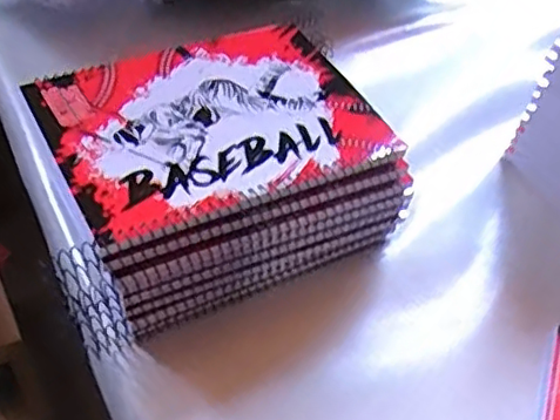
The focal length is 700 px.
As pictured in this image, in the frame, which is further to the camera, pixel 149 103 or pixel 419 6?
pixel 419 6

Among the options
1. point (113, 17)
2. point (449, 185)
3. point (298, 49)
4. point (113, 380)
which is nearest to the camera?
point (113, 380)

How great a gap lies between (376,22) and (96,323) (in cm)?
42.5

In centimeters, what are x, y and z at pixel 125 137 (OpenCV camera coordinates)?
(-9.2, -4.3, 41.4)

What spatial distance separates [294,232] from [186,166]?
7.6cm

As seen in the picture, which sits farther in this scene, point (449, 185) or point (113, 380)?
point (449, 185)

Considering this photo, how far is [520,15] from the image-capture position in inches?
27.68

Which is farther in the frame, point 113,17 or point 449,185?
point 113,17

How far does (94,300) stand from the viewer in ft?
1.27

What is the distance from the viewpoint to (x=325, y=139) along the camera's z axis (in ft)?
1.41

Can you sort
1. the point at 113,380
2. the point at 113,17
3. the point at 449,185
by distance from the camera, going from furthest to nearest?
the point at 113,17, the point at 449,185, the point at 113,380

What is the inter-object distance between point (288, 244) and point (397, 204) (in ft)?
0.26

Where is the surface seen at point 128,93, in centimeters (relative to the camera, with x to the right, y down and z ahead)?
(-9.5, -7.3, 44.0)

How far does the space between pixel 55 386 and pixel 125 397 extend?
0.64 m

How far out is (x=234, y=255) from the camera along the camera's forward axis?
40.7 centimetres

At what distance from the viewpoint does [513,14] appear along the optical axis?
704 millimetres

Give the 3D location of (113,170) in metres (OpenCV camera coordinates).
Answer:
(-0.094, -0.022, 0.395)

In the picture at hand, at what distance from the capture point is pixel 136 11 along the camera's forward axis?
0.66 meters

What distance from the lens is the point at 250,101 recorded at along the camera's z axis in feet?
1.47

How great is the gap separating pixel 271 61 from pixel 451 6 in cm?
30.7

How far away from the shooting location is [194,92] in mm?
445

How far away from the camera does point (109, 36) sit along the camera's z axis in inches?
26.65

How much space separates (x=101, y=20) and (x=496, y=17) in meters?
0.39
